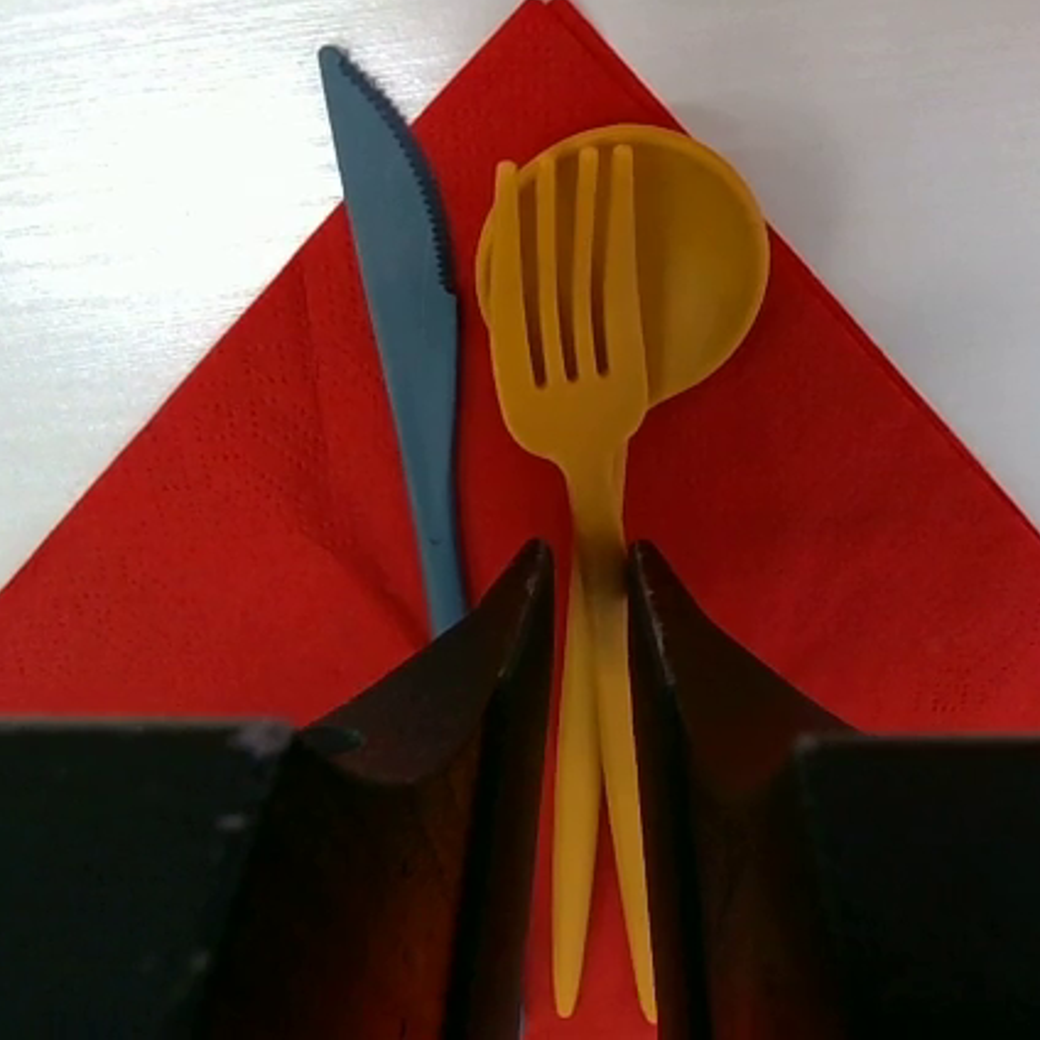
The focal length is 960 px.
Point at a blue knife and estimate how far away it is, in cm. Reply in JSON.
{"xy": [388, 182], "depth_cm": 13.9}
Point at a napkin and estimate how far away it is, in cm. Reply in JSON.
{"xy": [231, 572], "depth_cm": 15.8}
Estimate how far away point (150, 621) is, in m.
0.160
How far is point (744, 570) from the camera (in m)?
0.166
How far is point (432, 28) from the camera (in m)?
0.135
